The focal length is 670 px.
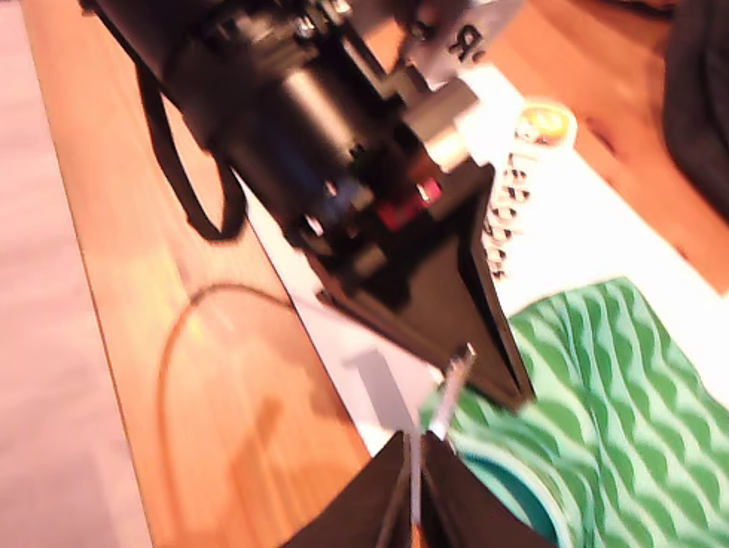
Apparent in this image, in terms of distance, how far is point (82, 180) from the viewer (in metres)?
0.400

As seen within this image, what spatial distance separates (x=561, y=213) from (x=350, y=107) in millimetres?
224

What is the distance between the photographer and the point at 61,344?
1.179m

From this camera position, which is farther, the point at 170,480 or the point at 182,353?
the point at 182,353

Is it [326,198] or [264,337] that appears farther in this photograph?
[264,337]

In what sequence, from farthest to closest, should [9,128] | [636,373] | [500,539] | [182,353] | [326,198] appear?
[9,128] > [182,353] > [636,373] > [326,198] > [500,539]

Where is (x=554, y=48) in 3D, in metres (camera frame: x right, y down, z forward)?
(0.141, -0.167, 0.503)

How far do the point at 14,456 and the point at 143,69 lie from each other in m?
1.006

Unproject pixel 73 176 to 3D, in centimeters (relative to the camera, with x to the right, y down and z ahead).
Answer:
(-16.6, -5.5, 40.2)

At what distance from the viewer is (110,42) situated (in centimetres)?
49.3

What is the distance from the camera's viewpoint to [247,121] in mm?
203

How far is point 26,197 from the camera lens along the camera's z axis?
1.407 m

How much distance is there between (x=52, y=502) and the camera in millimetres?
1002

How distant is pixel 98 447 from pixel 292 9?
1003 mm

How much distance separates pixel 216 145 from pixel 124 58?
0.310 metres

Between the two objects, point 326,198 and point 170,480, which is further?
point 170,480

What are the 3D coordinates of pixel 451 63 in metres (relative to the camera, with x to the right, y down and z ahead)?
(0.031, -0.074, 0.240)

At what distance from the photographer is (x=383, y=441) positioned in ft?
0.970

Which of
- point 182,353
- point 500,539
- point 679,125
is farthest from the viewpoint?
point 679,125

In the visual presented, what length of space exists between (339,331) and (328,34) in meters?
0.161

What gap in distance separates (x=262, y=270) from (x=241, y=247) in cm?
2.0

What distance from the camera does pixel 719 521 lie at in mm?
244

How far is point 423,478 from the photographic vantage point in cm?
10.9
